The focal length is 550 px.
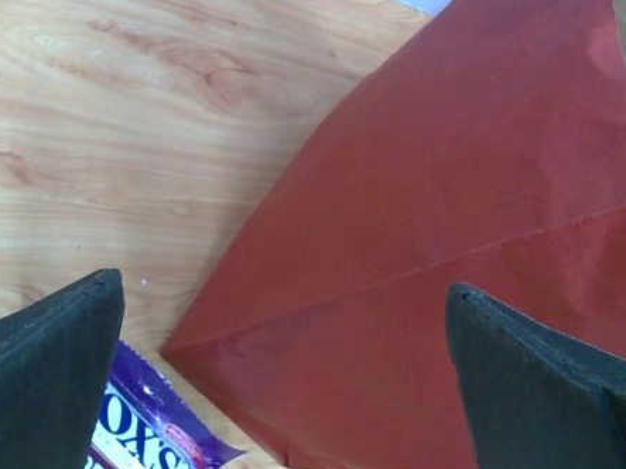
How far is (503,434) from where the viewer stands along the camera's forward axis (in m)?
0.111

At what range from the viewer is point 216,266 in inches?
13.29

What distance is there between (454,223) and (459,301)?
2.02 inches

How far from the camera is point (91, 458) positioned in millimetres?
255

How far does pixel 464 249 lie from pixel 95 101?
0.266m

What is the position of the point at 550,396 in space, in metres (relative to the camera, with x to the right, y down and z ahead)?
(0.038, 0.026, 0.092)

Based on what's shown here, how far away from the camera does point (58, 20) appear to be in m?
0.344

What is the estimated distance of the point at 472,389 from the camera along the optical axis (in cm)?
12.9

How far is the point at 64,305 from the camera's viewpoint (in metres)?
0.112

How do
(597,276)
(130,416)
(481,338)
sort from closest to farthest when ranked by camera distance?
(481,338) → (597,276) → (130,416)

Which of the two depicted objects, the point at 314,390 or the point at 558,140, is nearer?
the point at 558,140

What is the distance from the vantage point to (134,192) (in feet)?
1.123

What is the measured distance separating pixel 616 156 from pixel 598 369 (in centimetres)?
8.2

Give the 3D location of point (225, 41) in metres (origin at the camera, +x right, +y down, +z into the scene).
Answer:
(-0.069, -0.152, 0.427)

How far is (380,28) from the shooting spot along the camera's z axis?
0.561 meters

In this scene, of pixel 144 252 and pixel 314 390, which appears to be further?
pixel 144 252

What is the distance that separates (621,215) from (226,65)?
337 millimetres

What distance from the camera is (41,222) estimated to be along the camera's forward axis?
11.86 inches

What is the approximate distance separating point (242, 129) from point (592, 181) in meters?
0.296

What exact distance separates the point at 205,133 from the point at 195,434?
0.202 m

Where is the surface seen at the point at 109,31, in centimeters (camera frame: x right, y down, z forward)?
(-13.9, -13.8, 36.5)

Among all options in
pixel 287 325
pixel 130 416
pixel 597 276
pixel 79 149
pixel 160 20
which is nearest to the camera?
pixel 597 276

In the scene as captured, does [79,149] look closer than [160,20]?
Yes
